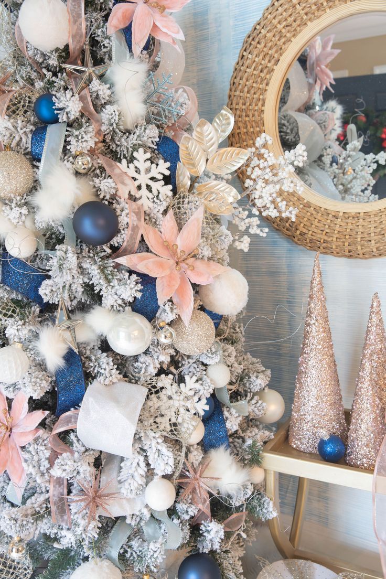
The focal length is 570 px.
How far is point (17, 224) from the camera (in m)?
0.899
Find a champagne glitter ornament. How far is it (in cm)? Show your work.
Location: (317, 377)
Endpoints: (314, 451), (318, 254)
Size in the image = √((318 - 314)² + (451 - 254)²) = 197 px
Physical size ≈ 38.1 cm
Depth = focal length · physical size / size in the image = 570 · 38.1 / 197 = 110.2 cm
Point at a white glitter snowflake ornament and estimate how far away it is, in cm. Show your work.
Location: (148, 178)
Endpoints: (134, 151), (161, 200)
Size in the image = √((161 - 134)² + (200 - 151)²) = 56 px
Physical size ≈ 9.3 cm
Depth = focal length · physical size / size in the image = 570 · 9.3 / 56 = 94.7 cm
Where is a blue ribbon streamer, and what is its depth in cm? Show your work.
Location: (70, 383)
Endpoints: (66, 411), (73, 350)
Size in the image = √((73 - 66)² + (411 - 350)²) = 61 px
Physical size ≈ 10.3 cm
Depth = focal length · physical size / size in the image = 570 · 10.3 / 61 = 96.2 cm
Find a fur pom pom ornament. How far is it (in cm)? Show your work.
Location: (129, 89)
Endpoints: (128, 60), (132, 129)
Size in the image = √((132 - 128)² + (129 - 60)²) = 69 px
Physical size ≈ 11.4 cm
Depth = focal length · physical size / size in the image = 570 · 11.4 / 69 = 94.2 cm
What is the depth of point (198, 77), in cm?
138.0
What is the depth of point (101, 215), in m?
0.872
